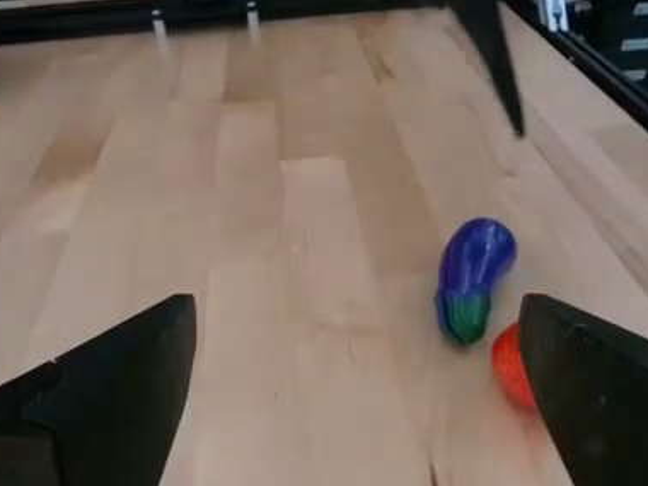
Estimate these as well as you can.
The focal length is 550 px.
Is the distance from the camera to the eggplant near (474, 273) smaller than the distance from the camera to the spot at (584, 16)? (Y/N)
Y

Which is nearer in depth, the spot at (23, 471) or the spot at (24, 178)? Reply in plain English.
The spot at (23, 471) is closest.

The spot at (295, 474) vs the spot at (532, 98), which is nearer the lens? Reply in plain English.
the spot at (295, 474)

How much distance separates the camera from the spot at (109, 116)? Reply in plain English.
Its depth is about 47.3 cm.

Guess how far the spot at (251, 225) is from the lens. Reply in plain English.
It's about 35.4 cm away.

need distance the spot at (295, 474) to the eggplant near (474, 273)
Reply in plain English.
That's roughly 12.8 cm.

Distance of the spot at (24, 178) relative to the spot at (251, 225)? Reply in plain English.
I'd say 19.0 cm.

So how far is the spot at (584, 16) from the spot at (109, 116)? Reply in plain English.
Best guess: 56.3 cm.

